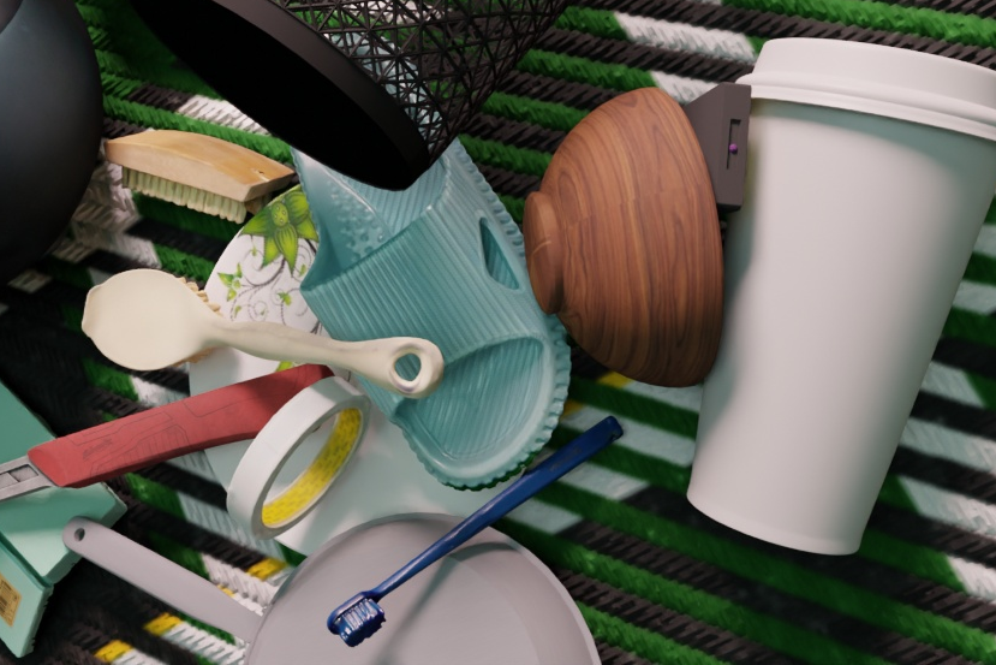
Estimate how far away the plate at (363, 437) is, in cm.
65.0
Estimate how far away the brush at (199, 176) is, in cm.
70.4
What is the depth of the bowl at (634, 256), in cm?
54.0
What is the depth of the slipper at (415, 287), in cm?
59.8
